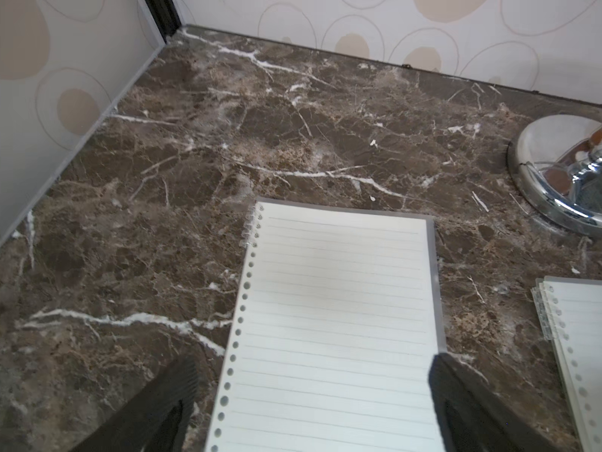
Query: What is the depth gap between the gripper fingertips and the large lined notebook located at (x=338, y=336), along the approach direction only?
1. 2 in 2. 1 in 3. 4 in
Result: 3
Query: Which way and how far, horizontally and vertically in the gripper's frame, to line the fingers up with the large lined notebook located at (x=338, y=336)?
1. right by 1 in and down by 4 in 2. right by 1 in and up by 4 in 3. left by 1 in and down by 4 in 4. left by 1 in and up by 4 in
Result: 1
